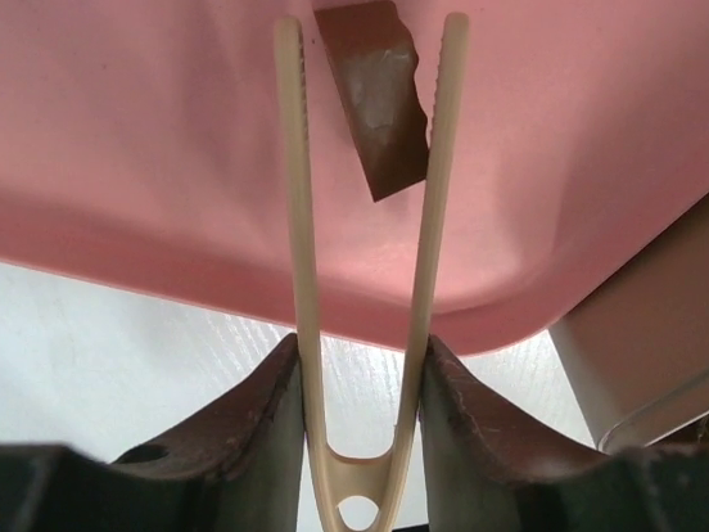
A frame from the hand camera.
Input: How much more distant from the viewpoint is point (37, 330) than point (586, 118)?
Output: Roughly 1.6 in
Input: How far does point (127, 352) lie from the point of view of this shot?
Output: Roughly 7.3 in
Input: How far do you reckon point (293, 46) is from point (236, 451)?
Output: Roughly 2.5 in
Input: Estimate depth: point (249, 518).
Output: Roughly 3.0 in
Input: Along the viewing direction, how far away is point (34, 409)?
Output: Roughly 8.1 in
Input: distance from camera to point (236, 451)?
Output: Roughly 2.9 in
